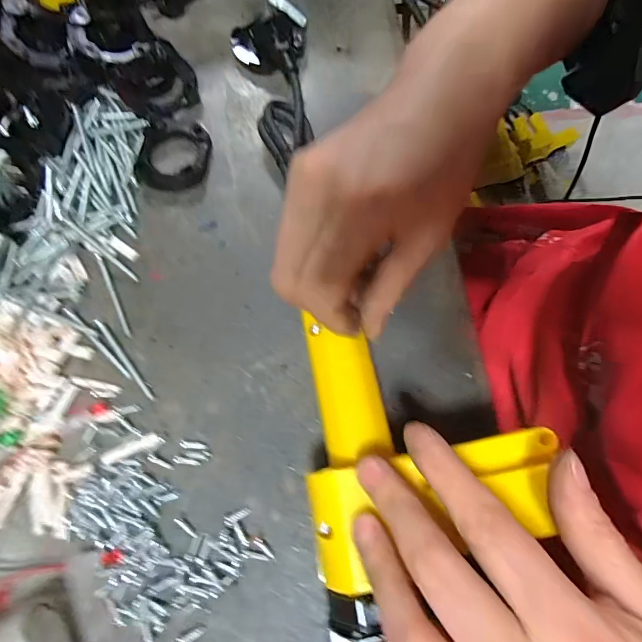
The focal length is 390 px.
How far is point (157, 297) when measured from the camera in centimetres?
25.4

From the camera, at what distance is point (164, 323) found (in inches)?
9.78

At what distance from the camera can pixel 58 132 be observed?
279 millimetres

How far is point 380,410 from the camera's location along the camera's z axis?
193 millimetres

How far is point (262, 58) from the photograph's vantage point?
307 millimetres

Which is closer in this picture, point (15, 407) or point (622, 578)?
point (622, 578)

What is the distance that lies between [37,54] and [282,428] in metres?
0.33

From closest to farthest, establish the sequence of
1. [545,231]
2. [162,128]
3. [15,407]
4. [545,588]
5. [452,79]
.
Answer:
[545,588] → [452,79] → [15,407] → [162,128] → [545,231]

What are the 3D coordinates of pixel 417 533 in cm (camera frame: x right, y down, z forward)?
(3.4, 7.5, 13.5)

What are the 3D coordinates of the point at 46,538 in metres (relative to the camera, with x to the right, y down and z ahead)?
(-0.147, 0.116, 0.206)

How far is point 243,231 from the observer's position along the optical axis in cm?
26.9

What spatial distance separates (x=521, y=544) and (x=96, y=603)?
205 millimetres

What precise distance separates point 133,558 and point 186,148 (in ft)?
0.88

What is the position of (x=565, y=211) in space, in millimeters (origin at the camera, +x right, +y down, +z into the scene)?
(270, -121, 426)

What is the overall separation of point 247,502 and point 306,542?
0.126ft

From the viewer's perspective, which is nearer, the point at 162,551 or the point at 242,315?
the point at 162,551

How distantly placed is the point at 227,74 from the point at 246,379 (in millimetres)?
249

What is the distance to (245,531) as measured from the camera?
20.7cm

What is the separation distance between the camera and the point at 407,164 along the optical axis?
5.70 inches

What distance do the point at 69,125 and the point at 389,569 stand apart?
343 mm

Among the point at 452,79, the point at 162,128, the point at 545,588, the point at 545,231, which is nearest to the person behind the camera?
the point at 545,588

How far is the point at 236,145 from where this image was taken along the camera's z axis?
290 millimetres
